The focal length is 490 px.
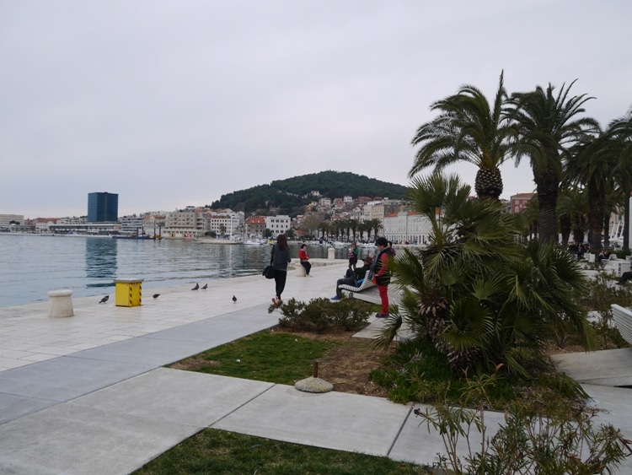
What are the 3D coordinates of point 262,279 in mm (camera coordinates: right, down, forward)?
(-2295, 1807, 20922)

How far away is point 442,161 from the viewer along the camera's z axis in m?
21.4

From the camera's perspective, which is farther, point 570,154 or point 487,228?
point 570,154

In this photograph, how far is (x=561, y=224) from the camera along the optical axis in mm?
46656

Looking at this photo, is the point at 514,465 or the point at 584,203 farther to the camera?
the point at 584,203

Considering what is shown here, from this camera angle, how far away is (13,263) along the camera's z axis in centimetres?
4612

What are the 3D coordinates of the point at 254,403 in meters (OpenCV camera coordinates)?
(-0.63, 1.68, 4.95)

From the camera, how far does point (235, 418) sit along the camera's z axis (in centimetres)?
453

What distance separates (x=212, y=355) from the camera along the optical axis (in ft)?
22.8

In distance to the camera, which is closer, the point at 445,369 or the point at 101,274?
the point at 445,369

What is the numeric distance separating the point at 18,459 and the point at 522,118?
24.8m

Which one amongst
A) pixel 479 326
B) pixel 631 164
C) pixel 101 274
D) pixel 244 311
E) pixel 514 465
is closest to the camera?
pixel 514 465

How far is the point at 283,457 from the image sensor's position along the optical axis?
147 inches

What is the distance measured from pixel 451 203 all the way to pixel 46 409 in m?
5.03

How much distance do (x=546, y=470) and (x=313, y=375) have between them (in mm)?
3340

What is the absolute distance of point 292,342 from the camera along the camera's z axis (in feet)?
26.5

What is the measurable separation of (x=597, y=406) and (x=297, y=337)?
485cm

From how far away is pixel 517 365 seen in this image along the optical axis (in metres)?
5.49

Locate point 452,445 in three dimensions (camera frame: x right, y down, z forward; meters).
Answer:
(0.86, 1.30, 3.05)

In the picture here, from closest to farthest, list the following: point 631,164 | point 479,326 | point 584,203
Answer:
point 479,326 → point 631,164 → point 584,203

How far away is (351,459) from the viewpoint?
3.72m

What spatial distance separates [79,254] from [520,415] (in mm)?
74957

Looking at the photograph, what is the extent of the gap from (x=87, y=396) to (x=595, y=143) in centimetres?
2790
